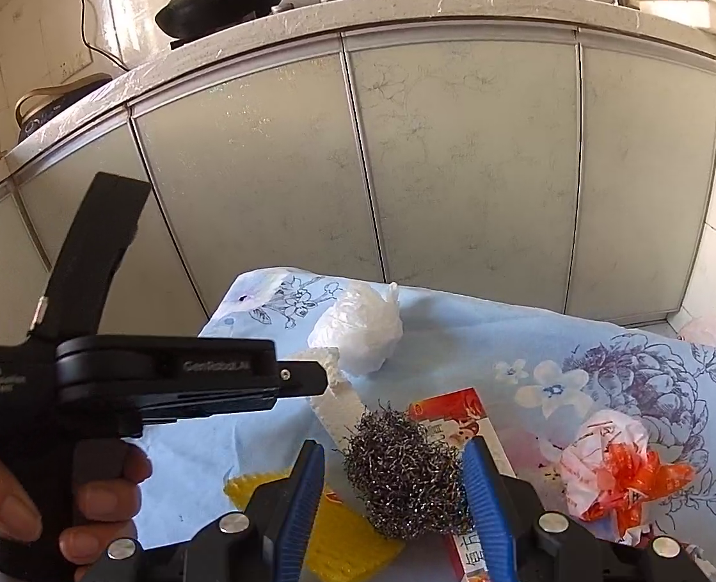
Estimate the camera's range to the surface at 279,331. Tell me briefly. Seen from the camera, the surface at 279,331 lies at a depth of 0.334 metres.
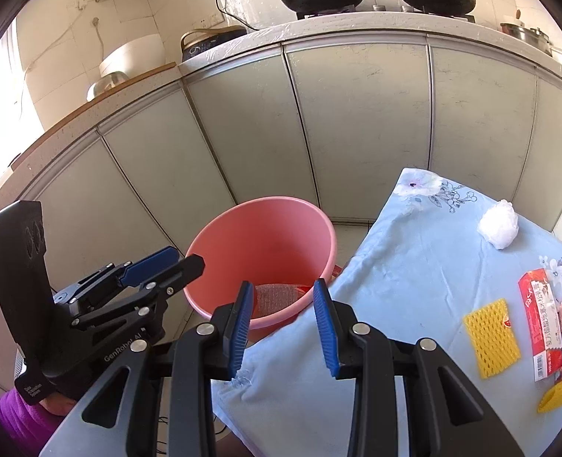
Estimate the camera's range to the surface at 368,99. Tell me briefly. Seen from the camera, the surface at 368,99 lies at a depth of 0.526 metres.
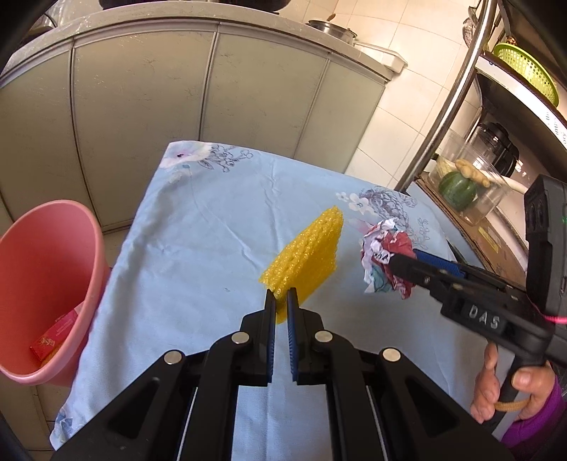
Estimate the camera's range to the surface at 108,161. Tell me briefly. Seen from the camera, the surface at 108,161 lies at a depth of 0.459 metres.
